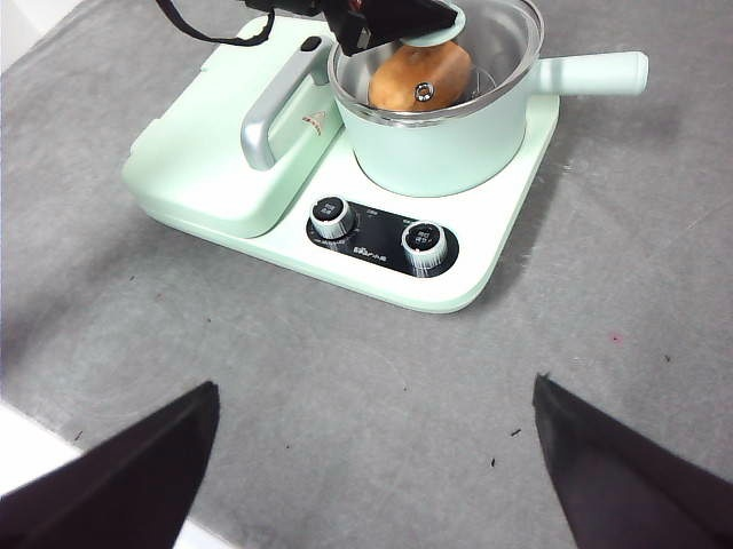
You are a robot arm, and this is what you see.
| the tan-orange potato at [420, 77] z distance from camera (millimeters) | 387 |
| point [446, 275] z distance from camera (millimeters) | 392 |
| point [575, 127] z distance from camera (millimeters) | 511 |
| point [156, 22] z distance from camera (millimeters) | 782 |
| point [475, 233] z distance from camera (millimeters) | 406 |
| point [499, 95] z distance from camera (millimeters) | 363 |
